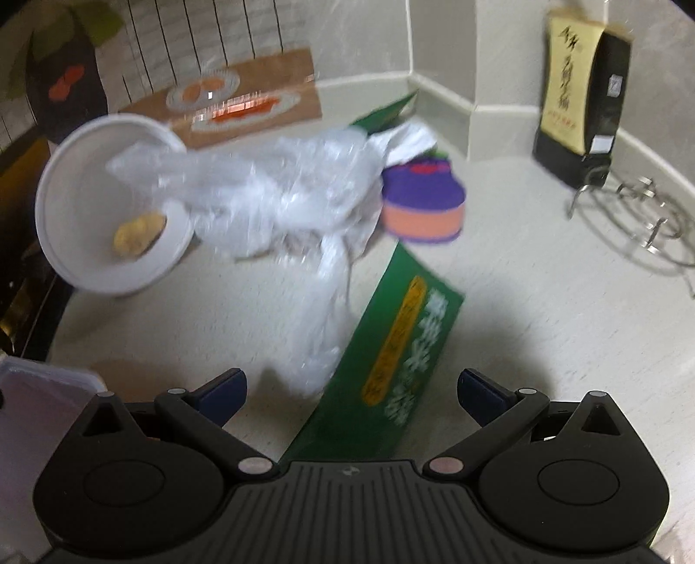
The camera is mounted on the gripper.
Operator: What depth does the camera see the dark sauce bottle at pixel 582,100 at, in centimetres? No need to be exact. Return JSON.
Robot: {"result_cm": 20}
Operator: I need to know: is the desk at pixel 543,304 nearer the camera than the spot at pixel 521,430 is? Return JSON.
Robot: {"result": false}
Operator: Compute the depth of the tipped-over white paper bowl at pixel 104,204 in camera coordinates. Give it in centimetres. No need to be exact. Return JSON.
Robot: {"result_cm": 23}
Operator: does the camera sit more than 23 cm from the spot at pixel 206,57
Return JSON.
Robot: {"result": true}
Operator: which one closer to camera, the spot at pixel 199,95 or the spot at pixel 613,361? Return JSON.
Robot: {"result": "spot at pixel 613,361"}
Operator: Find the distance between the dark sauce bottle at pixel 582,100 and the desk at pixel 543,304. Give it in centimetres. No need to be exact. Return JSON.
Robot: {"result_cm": 20}
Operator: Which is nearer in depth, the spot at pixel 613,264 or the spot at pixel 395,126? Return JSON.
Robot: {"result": "spot at pixel 613,264"}
